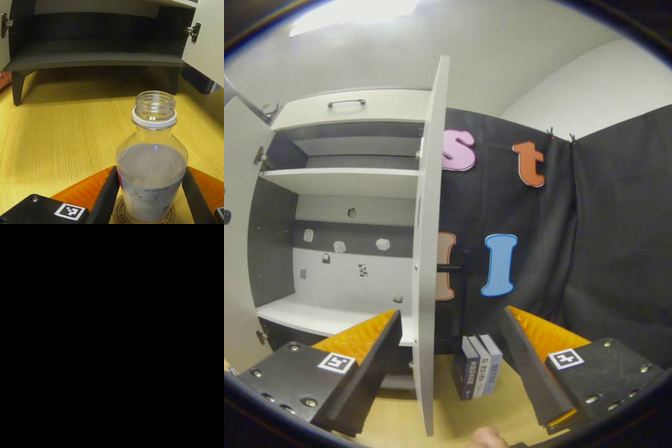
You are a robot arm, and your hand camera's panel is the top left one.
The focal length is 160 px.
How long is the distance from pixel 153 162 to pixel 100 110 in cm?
26.4

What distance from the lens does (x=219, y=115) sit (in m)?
0.358

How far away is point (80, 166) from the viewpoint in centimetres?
24.6

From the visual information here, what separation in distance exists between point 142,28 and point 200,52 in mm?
302

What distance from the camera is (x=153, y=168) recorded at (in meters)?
0.103

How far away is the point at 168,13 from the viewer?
39.5 centimetres

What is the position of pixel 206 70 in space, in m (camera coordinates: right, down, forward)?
(0.191, -0.098, 0.278)

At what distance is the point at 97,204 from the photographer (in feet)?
0.292

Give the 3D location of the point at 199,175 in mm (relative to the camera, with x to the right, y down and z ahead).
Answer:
(69, 62, 111)

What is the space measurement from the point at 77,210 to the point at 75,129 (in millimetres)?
240

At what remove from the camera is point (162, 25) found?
1.444 feet

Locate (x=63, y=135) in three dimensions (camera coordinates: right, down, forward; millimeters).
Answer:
(-94, 51, 296)

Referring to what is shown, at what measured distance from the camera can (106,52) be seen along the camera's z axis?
1.146 ft

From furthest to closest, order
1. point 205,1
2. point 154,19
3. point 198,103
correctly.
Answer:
point 154,19 → point 198,103 → point 205,1

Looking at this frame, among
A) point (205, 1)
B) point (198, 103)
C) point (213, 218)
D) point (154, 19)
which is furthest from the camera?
point (154, 19)

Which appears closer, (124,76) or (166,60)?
(166,60)

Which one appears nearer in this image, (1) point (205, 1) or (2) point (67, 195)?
(2) point (67, 195)

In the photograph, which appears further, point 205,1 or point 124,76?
point 124,76

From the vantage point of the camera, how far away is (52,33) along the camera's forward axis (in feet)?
1.541

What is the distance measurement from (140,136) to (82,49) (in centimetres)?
33.1

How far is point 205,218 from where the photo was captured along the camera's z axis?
0.062m

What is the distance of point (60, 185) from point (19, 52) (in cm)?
36.5

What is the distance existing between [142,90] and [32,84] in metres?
0.328
